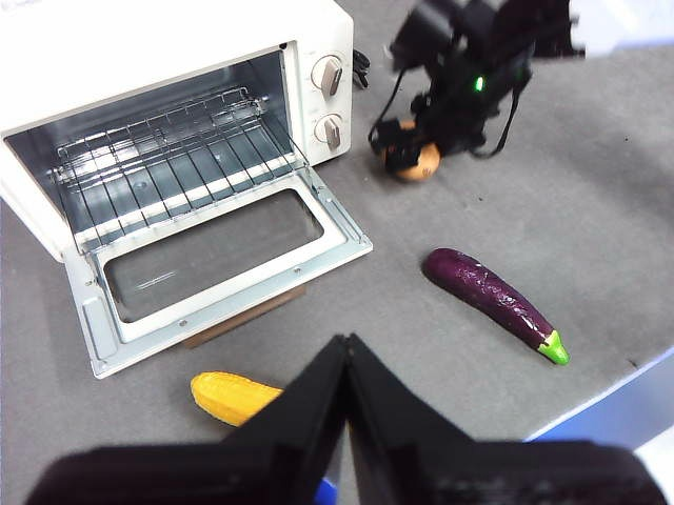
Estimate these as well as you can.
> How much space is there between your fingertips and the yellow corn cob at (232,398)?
332 millimeters.
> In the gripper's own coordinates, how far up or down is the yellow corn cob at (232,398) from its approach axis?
Down by 198 millimeters.
